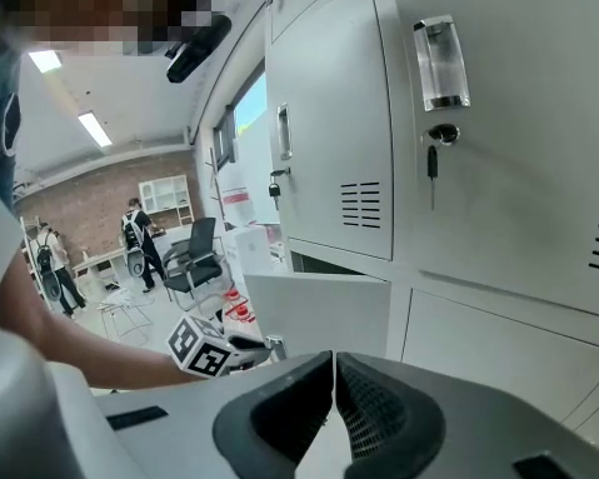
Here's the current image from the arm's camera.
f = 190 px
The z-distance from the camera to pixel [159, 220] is 367.7 cm.
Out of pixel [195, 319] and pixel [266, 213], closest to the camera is pixel [195, 319].
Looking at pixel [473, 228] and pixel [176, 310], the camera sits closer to pixel [473, 228].
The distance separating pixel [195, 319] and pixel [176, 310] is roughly 245.5 cm.
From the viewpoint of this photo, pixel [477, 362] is 13.3 cm away.
